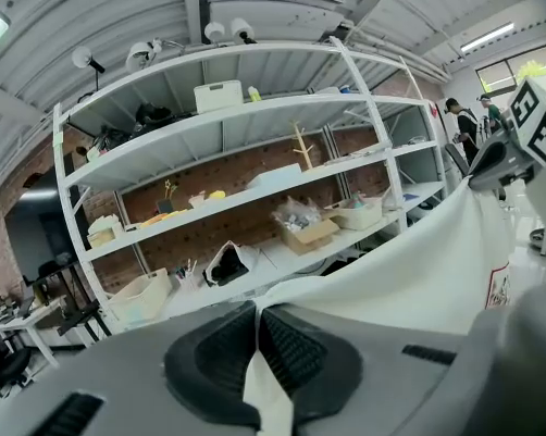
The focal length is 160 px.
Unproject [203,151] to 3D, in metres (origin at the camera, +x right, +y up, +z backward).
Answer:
(-0.495, 0.490, -1.086)

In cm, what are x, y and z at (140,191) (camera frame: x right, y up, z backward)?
(-107.9, 22.5, -109.6)

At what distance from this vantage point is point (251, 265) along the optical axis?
0.856m

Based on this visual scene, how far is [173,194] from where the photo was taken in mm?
1190

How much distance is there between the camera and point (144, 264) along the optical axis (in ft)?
3.557

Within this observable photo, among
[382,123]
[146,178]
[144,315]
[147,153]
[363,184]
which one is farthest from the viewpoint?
[363,184]

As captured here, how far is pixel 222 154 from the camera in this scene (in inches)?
48.64

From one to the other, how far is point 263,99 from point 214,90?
30.56 inches

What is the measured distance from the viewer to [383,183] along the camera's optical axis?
183.9 centimetres

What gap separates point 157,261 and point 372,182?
7.794 feet

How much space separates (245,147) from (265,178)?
2.127 feet

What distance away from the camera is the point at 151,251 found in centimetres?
116.0

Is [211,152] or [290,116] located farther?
[211,152]

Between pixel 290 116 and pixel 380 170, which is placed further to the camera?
pixel 380 170

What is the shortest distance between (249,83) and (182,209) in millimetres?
1134

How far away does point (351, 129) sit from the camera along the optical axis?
65.48 inches

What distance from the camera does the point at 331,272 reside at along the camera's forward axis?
1.324 meters

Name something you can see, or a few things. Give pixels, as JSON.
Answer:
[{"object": "white garment", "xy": [417, 271]}]
